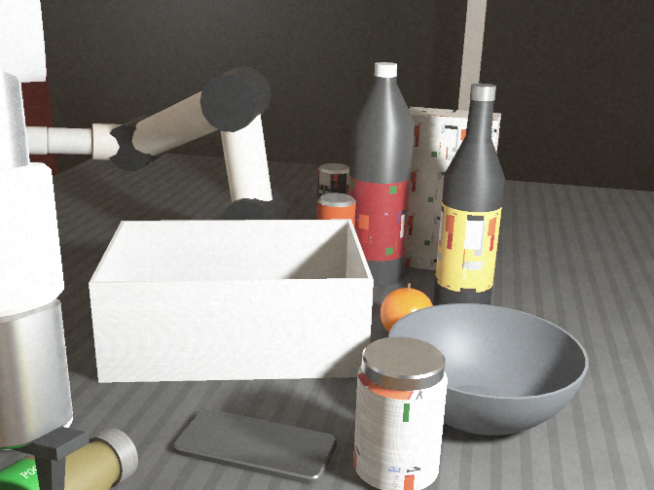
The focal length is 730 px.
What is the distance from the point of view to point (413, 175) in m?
1.09

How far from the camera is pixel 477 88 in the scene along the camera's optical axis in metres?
0.89

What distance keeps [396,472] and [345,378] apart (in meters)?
0.20

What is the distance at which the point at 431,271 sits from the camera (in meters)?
1.12

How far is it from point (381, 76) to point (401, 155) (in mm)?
109

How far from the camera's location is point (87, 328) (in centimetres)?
92.3

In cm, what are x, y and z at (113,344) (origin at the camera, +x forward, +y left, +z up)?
(79.0, 23.1, -10.8)

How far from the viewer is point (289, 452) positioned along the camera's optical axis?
0.69m

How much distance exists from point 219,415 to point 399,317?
0.854ft

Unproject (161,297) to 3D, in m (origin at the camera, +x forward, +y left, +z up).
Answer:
(0.775, 0.176, -0.056)

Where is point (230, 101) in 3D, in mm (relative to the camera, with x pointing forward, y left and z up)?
(934, 124, 183)

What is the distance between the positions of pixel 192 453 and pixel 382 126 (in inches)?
19.92

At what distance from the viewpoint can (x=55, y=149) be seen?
1120mm

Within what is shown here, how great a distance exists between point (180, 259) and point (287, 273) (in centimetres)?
14.4

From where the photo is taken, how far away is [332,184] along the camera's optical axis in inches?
45.46

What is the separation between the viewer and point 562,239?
1.27 meters

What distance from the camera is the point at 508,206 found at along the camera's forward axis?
1442mm
